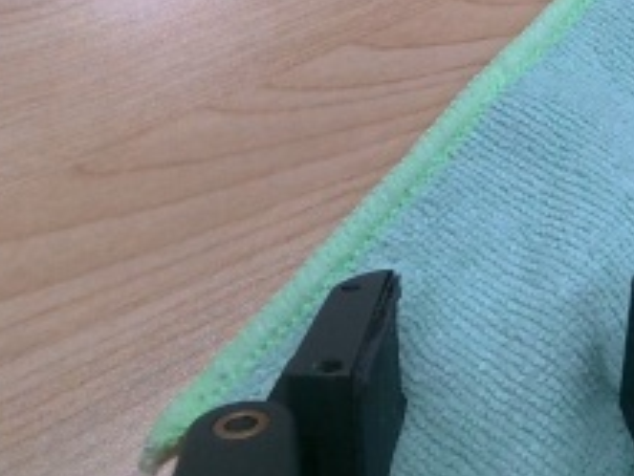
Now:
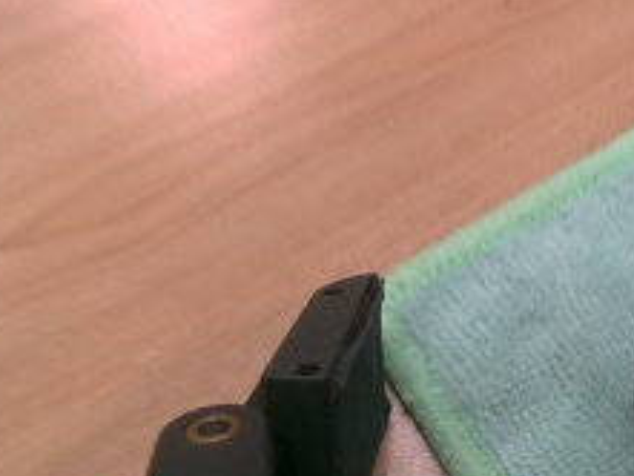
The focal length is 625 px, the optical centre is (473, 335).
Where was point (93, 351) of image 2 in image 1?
out of view
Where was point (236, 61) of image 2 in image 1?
out of view
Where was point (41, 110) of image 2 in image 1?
out of view
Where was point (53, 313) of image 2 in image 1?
out of view
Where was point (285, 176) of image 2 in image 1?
out of view
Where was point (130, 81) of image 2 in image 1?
out of view
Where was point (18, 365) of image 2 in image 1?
out of view
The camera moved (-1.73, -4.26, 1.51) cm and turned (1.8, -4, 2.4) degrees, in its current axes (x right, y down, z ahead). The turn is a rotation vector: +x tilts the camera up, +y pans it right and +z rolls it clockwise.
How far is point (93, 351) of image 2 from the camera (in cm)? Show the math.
Same point in image 1: out of view, so can't triangulate
Depth by eye ~ 11.2 cm
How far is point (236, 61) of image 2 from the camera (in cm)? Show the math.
Same point in image 1: out of view, so can't triangulate
Depth by eye ~ 14.2 cm
